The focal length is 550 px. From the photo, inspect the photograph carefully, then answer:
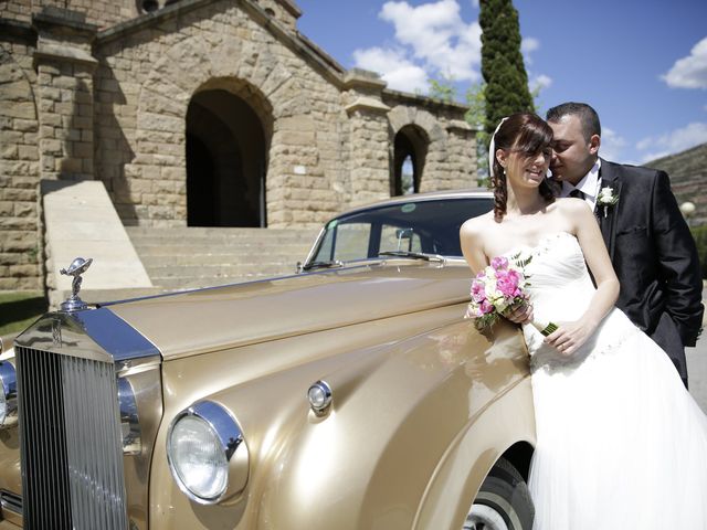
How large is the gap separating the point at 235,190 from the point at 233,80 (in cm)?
450

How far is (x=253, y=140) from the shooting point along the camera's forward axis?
16.4m

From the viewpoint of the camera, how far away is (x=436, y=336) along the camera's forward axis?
6.48 feet

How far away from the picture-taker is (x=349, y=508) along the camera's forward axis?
53.7 inches

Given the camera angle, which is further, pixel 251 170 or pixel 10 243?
pixel 251 170

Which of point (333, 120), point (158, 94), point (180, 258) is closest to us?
point (180, 258)

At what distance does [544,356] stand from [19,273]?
35.1ft

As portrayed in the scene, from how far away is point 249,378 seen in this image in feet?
5.74

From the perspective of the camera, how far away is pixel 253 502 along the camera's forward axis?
143 centimetres

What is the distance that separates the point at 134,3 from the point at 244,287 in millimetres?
17492

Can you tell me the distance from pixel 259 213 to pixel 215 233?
20.2 feet

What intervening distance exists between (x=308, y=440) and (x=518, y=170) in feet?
4.54

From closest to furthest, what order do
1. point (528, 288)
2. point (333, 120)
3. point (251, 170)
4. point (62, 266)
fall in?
point (528, 288) < point (62, 266) < point (333, 120) < point (251, 170)

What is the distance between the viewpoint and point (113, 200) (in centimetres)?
1095

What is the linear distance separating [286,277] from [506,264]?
1.24 m

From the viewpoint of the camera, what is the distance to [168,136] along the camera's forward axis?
1153cm

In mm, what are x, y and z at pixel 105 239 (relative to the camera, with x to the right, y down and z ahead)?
(-3543, -371, 7859)

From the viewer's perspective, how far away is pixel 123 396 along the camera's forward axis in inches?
64.7

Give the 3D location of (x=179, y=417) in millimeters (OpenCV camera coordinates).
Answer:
(-477, 420, 1509)

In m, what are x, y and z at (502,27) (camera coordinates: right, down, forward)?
(4.83, -7.73, 17.88)

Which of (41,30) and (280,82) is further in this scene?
(280,82)

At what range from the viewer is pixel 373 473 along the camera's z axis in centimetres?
142

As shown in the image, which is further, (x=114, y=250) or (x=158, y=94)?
(x=158, y=94)
